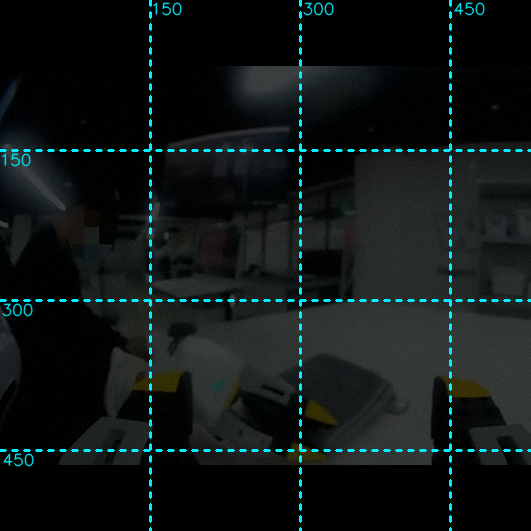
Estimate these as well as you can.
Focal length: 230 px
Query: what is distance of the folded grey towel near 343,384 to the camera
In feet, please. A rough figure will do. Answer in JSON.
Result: {"answer_ft": 1}
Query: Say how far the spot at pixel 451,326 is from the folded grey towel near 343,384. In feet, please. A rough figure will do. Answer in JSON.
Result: {"answer_ft": 2}
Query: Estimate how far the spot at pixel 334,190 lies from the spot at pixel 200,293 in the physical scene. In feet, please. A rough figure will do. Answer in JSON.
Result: {"answer_ft": 13}
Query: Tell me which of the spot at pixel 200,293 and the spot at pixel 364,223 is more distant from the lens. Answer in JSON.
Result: {"answer": "spot at pixel 364,223"}
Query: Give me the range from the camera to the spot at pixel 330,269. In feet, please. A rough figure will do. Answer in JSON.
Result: {"answer_ft": 11}
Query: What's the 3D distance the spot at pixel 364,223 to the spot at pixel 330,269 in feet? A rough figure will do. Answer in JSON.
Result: {"answer_ft": 3}
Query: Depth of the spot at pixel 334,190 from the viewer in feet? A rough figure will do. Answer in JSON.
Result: {"answer_ft": 13}
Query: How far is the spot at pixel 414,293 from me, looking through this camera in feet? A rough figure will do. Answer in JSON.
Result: {"answer_ft": 8}
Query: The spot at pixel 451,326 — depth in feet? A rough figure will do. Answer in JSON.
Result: {"answer_ft": 2}
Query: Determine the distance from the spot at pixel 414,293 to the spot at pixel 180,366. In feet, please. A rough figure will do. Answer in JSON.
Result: {"answer_ft": 10}
